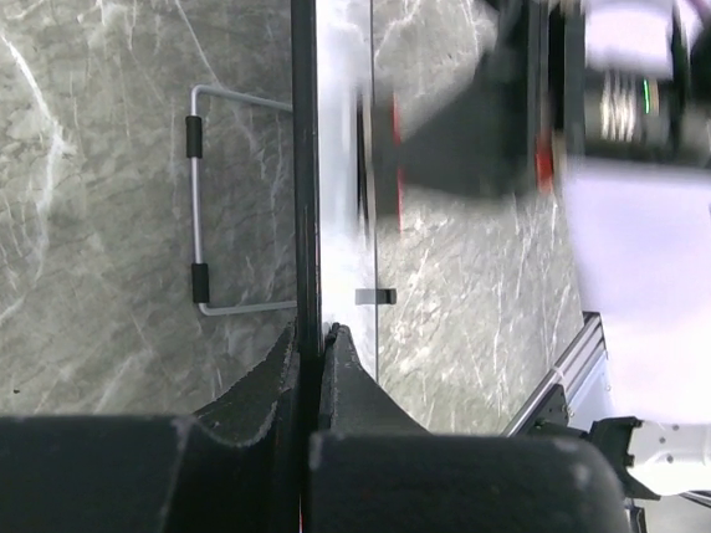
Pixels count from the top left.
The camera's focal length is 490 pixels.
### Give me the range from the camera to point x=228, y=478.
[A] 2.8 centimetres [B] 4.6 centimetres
[B] 4.6 centimetres

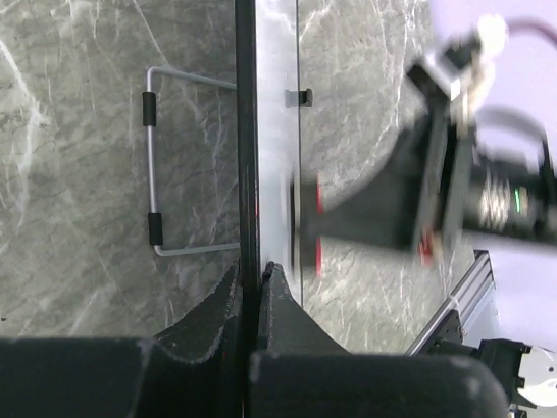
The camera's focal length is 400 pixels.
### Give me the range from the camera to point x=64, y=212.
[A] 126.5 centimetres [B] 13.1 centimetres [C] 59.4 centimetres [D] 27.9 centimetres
[D] 27.9 centimetres

